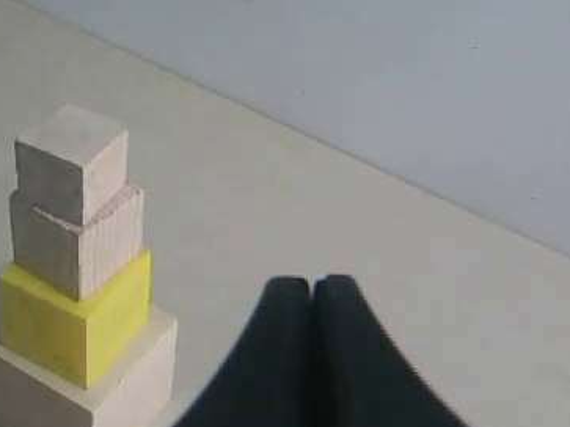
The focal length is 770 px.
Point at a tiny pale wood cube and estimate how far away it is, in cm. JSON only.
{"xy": [69, 157], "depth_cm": 37.4}
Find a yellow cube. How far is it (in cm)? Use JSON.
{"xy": [69, 336], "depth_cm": 42.3}
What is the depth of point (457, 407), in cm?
56.6
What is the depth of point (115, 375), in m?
0.455
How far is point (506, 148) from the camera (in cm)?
70.7
